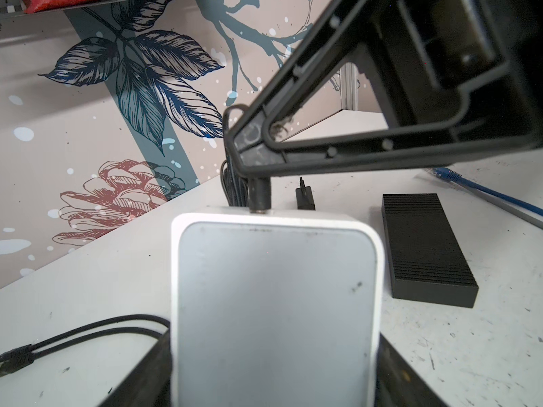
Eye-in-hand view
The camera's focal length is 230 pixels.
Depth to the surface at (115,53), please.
42.7 centimeters.
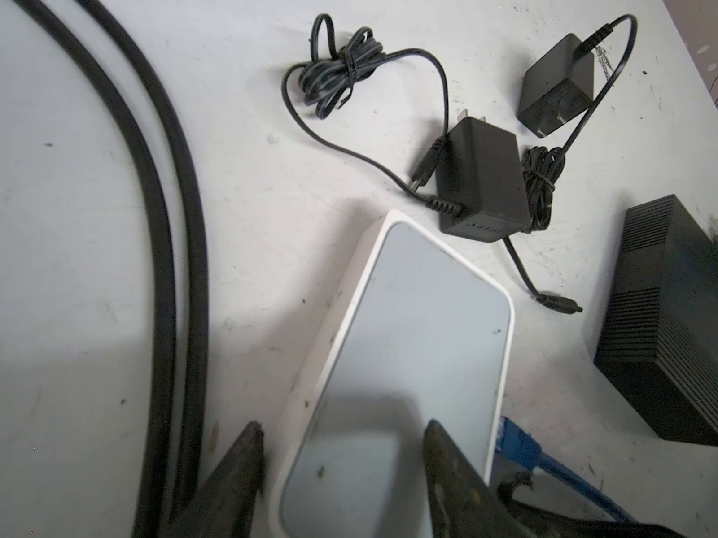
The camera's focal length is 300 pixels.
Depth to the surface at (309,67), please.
12.2 centimeters.
